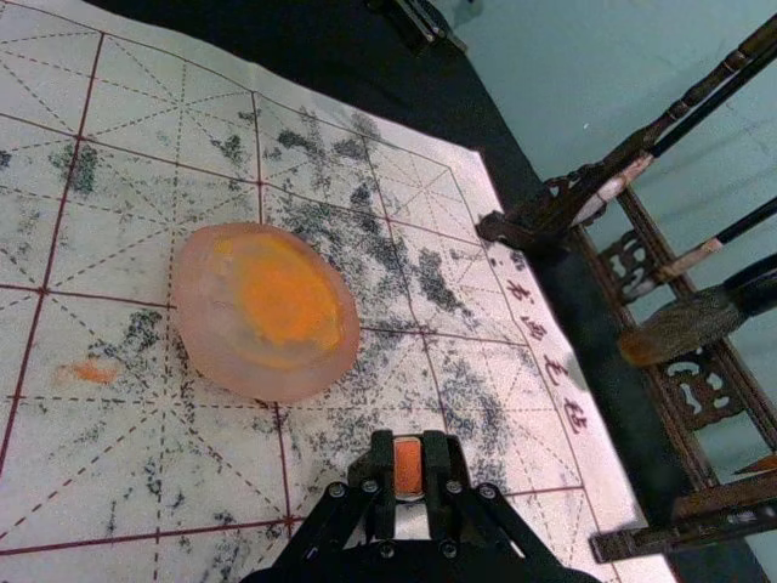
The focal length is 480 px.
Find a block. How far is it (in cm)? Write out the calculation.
Location: (409, 462)
Endpoints: (408, 436), (408, 501)
Span in pixels = 501 − 436 = 65 px
Real span ≈ 2.1 cm
Depth = focal length × real span ÷ span in pixels = 480 × 2.1 ÷ 65 = 15.5 cm
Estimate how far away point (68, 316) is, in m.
0.197
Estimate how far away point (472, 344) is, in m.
0.321
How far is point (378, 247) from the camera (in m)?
0.333
